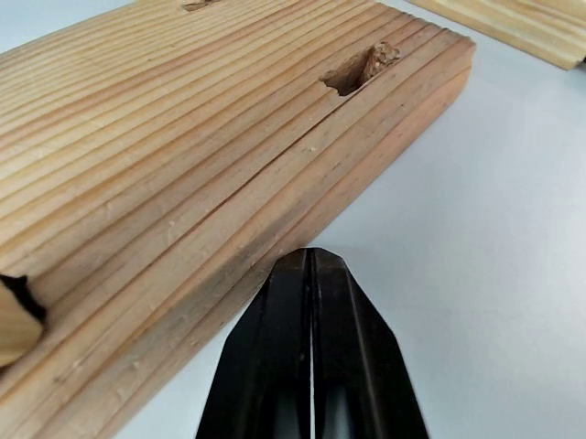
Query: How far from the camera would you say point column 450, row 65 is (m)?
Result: about 0.120 meters
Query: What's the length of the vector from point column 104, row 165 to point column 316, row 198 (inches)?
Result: about 2.6 inches
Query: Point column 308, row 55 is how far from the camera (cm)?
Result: about 11.4 centimeters
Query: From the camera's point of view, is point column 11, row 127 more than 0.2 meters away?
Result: no
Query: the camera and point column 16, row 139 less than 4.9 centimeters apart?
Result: no
